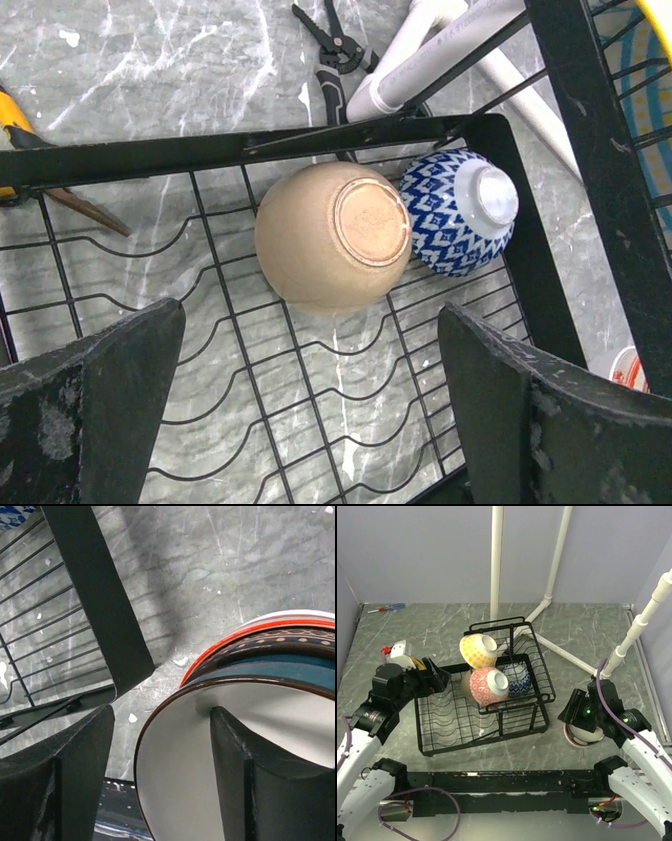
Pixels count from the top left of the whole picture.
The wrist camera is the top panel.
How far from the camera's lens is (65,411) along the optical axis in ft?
0.267

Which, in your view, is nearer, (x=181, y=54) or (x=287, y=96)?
(x=181, y=54)

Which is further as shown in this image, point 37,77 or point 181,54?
point 181,54

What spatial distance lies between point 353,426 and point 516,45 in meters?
0.500

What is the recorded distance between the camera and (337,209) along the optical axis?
0.918ft

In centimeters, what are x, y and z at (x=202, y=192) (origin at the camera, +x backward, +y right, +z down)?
(-33.0, -9.8, -4.3)

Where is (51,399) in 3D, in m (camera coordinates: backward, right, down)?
(-0.077, -0.050, 0.026)

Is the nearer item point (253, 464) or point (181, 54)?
point (253, 464)

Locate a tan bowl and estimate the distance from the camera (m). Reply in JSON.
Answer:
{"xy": [332, 234], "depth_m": 0.277}

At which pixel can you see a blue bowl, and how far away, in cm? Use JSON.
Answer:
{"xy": [458, 211], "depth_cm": 36.0}

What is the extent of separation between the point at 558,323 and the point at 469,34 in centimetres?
27.0

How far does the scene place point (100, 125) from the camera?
0.994 feet

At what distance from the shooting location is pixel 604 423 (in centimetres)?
6.1

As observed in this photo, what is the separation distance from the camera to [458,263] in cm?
38.1

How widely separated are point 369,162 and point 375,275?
0.131 meters

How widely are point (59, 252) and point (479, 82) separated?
456mm

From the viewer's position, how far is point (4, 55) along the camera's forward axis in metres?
0.282

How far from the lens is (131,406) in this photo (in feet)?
0.357

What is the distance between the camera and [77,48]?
0.305 m
